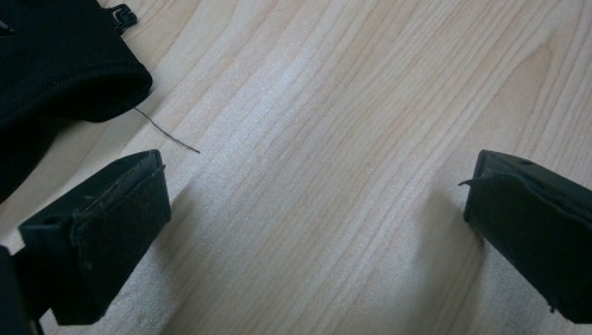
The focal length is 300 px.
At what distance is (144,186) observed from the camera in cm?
7.3

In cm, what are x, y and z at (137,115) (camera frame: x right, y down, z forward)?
(-5.7, -1.9, 10.8)

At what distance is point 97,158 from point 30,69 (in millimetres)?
32

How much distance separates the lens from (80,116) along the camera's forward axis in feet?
0.346

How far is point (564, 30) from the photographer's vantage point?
12.6 cm

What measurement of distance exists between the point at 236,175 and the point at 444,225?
68 mm

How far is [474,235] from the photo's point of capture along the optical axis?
94mm

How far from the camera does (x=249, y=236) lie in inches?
3.65

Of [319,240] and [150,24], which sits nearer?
[319,240]

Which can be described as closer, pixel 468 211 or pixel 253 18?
pixel 468 211

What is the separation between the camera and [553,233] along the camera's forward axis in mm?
61

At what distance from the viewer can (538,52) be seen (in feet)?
0.398

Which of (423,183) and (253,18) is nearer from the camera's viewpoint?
(423,183)

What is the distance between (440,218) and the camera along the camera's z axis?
9.5 centimetres

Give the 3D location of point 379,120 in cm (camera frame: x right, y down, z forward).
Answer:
(3.0, -1.7, 10.8)

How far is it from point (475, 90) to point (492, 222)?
0.060 metres

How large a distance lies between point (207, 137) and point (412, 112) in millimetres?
74
